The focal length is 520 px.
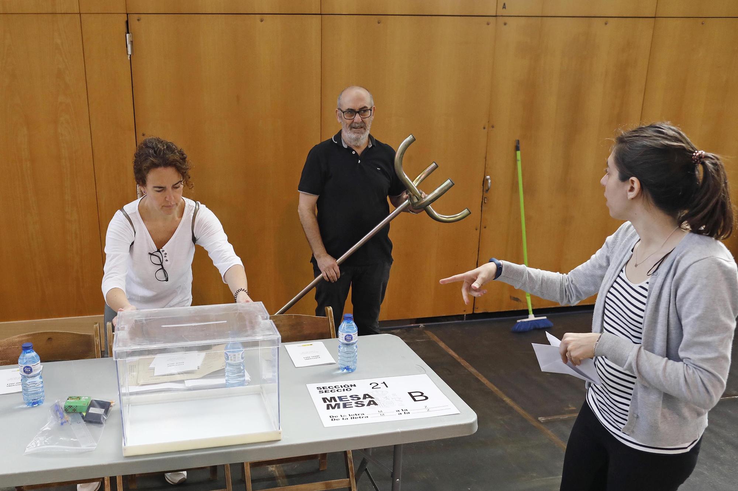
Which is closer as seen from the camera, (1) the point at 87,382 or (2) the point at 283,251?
(1) the point at 87,382

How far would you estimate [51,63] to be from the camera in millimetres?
3168

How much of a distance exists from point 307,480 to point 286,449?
1.04 meters

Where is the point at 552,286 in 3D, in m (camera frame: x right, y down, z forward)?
(0.63, 0.14, 1.79)

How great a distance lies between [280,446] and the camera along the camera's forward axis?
144 centimetres

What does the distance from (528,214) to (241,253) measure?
226 cm

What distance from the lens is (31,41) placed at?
312 cm

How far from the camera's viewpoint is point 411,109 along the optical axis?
148 inches

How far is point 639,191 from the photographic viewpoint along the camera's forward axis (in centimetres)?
135

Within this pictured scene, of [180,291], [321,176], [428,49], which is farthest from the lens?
[428,49]

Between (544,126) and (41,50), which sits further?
(544,126)

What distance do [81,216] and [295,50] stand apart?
177 centimetres

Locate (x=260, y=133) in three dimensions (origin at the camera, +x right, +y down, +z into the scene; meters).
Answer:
(-0.74, -0.76, 3.55)

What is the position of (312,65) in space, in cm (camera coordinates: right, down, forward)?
(-38, -121, 353)

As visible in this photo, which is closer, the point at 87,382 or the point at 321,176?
the point at 87,382

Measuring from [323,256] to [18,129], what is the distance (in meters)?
2.07

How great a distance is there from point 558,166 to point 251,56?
97.1 inches

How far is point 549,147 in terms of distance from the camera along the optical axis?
161 inches

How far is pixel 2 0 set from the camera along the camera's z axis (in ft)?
9.98

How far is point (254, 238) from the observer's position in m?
3.70

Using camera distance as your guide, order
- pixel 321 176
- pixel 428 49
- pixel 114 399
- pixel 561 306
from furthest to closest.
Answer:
pixel 561 306 > pixel 428 49 > pixel 321 176 > pixel 114 399

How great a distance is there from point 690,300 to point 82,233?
3.44 metres

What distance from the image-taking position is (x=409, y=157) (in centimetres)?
381
